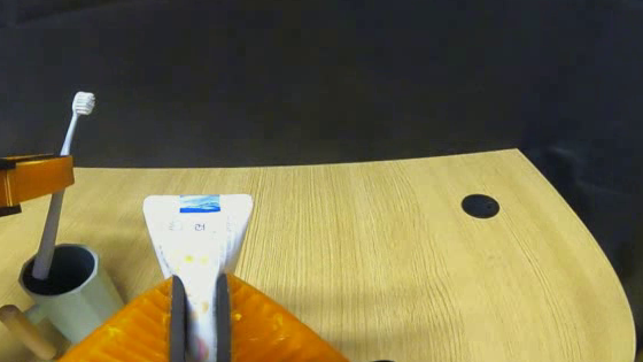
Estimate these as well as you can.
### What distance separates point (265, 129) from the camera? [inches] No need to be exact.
20 in from the camera.

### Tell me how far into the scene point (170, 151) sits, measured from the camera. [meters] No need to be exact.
0.54 m from the camera.

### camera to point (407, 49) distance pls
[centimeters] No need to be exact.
I'd estimate 44 cm.

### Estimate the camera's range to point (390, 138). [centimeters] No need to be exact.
The camera is 54 cm from point (390, 138).

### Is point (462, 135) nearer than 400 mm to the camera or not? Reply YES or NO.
NO

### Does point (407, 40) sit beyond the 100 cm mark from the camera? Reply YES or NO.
NO

